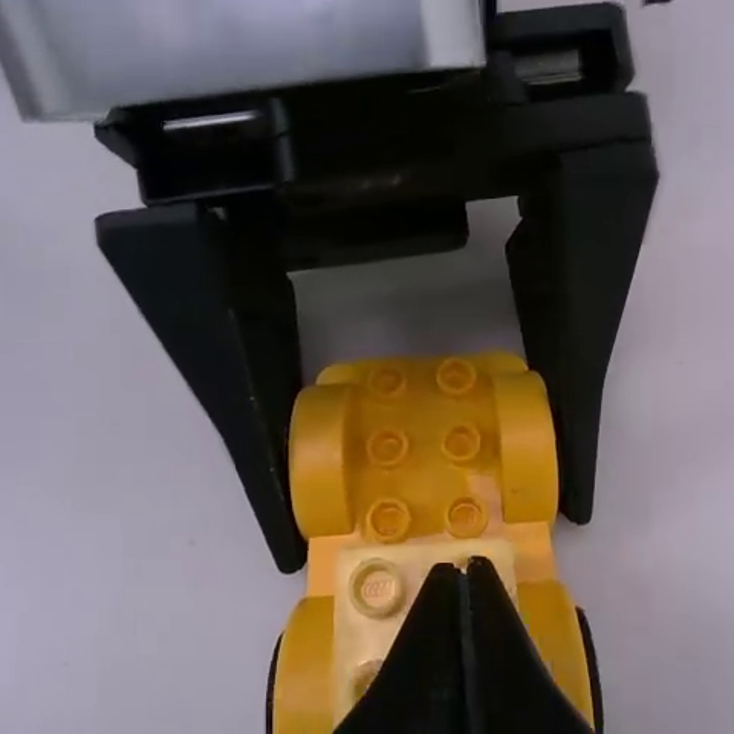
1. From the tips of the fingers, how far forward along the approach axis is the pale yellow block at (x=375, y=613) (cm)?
0.6 cm.
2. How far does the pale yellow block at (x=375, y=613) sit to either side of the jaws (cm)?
1.5 cm to the left.
